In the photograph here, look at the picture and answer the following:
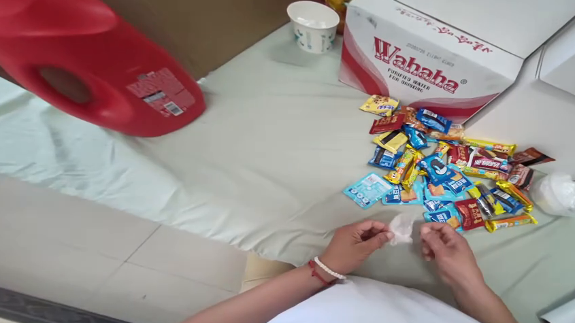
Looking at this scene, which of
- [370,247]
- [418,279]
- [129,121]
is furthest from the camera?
[129,121]

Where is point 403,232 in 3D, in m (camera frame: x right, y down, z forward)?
(0.175, 0.148, 0.288)

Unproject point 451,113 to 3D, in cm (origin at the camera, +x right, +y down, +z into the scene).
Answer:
(36.5, -15.6, 43.2)

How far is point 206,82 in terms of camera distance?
598mm

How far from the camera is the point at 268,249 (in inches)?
15.24

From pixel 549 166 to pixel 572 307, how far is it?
0.389m

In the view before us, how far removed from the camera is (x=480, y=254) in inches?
11.69

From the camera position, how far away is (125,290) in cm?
87.2

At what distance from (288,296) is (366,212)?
21.1 centimetres

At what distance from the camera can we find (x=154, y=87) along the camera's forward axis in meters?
0.443

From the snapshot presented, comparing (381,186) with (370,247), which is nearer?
(370,247)

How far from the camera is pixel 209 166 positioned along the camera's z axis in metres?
0.486

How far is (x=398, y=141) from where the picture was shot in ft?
1.458

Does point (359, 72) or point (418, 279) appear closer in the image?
point (418, 279)

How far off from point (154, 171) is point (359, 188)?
0.361 m

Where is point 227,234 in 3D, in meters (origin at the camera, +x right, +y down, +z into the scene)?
(-0.098, 0.167, 0.409)

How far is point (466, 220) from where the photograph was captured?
1.086 ft

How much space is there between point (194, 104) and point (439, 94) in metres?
0.481

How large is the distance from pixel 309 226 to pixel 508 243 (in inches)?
16.51

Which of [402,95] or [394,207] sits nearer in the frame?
[394,207]

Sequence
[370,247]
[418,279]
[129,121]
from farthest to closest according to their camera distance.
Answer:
[129,121], [418,279], [370,247]

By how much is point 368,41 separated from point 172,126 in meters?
0.418

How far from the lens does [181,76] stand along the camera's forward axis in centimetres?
47.3
